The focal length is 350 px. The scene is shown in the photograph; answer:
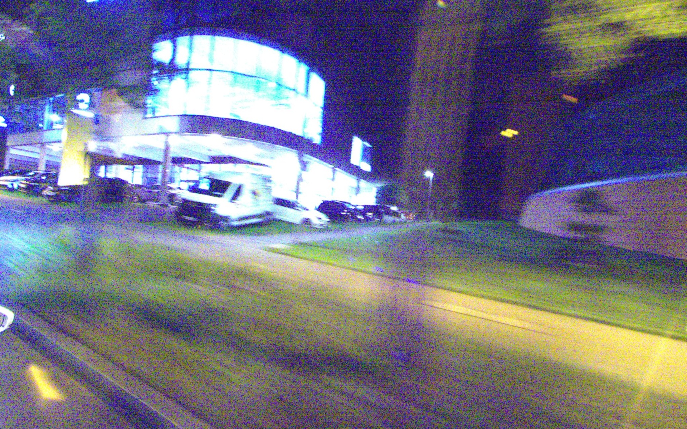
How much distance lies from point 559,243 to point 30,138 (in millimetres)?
41989

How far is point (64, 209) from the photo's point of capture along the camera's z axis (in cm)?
1650

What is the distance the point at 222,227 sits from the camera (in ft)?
46.2

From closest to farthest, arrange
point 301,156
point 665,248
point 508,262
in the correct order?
point 508,262
point 665,248
point 301,156

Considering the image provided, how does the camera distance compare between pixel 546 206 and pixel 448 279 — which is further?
pixel 546 206

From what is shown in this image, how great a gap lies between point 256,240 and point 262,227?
379 centimetres

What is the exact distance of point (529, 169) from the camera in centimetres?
3149

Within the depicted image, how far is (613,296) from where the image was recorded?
25.6 ft

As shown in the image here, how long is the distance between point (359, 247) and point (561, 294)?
636 cm

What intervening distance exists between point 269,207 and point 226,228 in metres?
3.93

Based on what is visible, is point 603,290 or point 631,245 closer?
point 603,290

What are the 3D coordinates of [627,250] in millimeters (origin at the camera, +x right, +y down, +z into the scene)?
(11716, 1044, 14650)

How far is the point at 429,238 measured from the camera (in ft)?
9.71

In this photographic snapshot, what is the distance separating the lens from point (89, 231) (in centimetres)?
622

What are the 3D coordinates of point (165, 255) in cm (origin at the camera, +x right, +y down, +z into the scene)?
(-342, 58, 672)

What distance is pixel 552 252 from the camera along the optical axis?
12994mm

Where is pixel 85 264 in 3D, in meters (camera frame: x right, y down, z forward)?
(-4.32, 0.64, 5.87)

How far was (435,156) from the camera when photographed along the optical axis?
295cm

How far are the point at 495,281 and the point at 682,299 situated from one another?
3882mm

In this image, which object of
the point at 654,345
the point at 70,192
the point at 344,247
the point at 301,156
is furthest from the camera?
the point at 301,156

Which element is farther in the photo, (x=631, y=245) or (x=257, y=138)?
(x=257, y=138)

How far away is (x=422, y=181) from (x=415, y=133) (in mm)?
415

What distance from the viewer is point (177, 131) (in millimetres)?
22105
